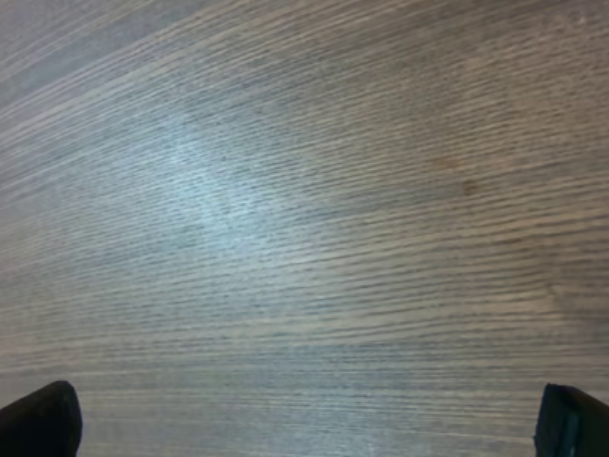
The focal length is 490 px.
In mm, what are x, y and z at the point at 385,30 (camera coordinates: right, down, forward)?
(30, -73, 179)

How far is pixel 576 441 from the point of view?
0.08 meters

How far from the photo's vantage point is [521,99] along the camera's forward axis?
161mm

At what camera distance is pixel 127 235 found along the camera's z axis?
0.25m

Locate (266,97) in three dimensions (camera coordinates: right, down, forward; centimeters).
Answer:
(-1.6, -5.5, 20.4)

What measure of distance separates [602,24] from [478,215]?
2.80 inches

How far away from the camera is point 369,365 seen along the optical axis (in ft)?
0.64

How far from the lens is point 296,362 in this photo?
0.692ft

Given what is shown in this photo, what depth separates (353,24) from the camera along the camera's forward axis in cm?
18.4

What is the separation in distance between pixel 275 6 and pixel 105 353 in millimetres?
196

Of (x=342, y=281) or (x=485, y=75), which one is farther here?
(x=342, y=281)

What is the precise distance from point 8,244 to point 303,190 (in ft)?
0.65

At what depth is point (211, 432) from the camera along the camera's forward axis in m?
0.24

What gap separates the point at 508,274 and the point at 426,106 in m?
0.07

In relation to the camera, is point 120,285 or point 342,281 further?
point 120,285

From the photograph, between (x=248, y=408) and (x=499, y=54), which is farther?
(x=248, y=408)

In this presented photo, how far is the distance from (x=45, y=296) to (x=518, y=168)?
0.26 metres

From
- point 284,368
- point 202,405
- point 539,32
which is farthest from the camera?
point 202,405

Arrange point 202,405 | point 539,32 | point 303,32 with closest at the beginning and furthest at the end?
point 539,32 < point 303,32 < point 202,405

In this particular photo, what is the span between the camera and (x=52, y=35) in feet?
0.84

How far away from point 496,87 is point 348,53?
57mm

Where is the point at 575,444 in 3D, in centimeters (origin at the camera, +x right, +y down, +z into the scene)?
(4.8, 3.8, 8.3)

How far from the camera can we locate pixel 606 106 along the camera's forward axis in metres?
0.15
